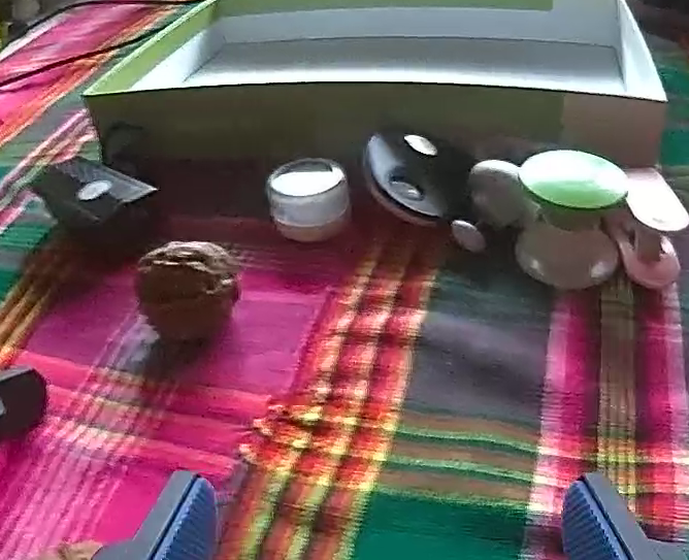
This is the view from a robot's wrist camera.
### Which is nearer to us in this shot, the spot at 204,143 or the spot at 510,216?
The spot at 510,216 is nearer.

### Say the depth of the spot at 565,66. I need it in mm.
Approximately 305mm.

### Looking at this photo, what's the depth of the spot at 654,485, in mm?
Around 131mm.

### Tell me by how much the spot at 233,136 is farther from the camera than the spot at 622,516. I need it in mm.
167mm, approximately.

